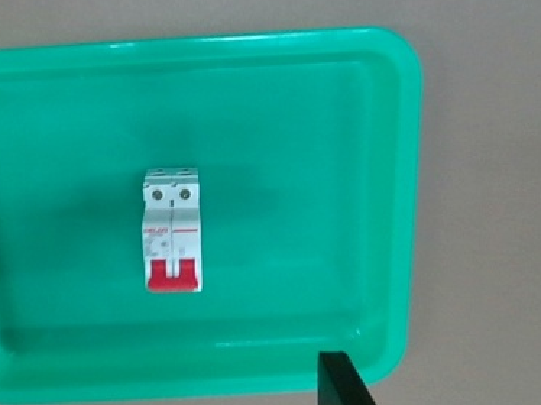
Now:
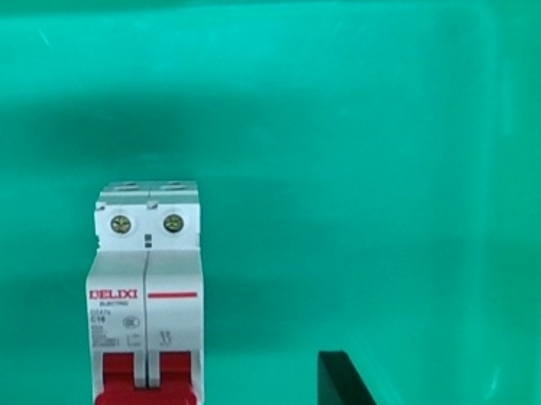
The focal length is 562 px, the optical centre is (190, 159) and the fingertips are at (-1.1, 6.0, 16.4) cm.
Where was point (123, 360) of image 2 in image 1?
[161, 263]
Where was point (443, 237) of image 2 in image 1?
[342, 196]
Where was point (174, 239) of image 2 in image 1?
[185, 202]
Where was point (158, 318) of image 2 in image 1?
[178, 242]
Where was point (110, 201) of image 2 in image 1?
[151, 182]
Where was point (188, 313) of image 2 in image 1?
[193, 239]
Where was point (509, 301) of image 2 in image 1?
[378, 233]
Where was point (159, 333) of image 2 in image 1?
[179, 249]
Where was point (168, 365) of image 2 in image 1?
[183, 265]
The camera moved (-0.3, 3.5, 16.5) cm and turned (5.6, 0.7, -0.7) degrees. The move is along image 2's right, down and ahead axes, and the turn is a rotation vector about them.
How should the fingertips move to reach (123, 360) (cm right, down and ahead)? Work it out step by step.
In image 1: (161, 263)
Lens distortion: small
Corrected for the turn = (161, 263) rotated by (-5.6, -0.7, 0.7) degrees = (152, 321)
Disparity in y = 321 - 360 = -39 px
Pixels from centre = 321 - 159 = 162 px
Depth = (focal length * move down - pixels from centre * move ahead) / disparity = (562 * 3.5 - 162 * 16.5) / (-39) = (1967 - 2673) / (-39) = -706 / (-39) = 18.1 cm
Right of the camera = (x - centre x) * depth / focal length = (123 - 190) * 18.1 / 562 = -2.2 cm
Down from the camera = (y - centre y) * depth / focal length = (360 - 159) * 18.1 / 562 = 6.5 cm
Offset = (right, down, depth) - fingertips = (-2.2, 6.5, 18.1) - (-1.1, 6.0, 16.4) = (-1.1, 0.5, 1.7) cm
Between the fingers? maybe
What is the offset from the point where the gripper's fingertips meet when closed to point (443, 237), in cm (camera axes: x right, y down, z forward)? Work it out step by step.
In image 1: (342, 196)
Lens distortion: small
Corrected for the turn = (342, 196) rotated by (-5.6, -0.7, 0.7) degrees = (336, 253)
Disparity in x = 336 - 443 = -107 px
Pixels from centre = 336 - 190 = 146 px
Depth = (focal length * move right - pixels from centre * move ahead) / disparity = (562 * (-0.3) - 146 * 16.5) / (-107) = (-168.6 - 2409) / (-107) = -2577.6 / (-107) = 24.1 cm
Right of the camera ≈ 11.0 cm
Down from the camera ≈ 3.4 cm
Offset = (right, down, depth) - fingertips = (11.0, 3.4, 24.1) - (-1.1, 6.0, 16.4) = (12.1, -2.6, 7.7) cm
Between the fingers? no
